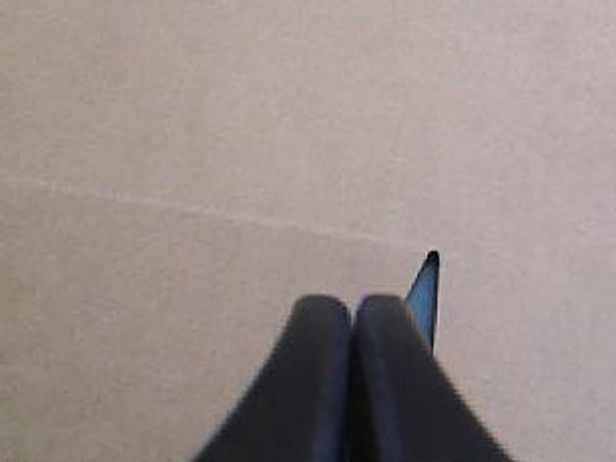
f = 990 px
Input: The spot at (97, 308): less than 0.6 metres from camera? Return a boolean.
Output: true
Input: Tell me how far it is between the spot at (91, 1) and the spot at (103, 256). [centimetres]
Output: 8.6
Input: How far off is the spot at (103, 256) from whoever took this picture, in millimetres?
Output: 299
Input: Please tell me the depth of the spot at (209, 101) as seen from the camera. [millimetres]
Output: 312
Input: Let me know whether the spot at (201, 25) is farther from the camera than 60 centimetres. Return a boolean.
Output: false
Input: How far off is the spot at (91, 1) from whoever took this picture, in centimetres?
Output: 32.2
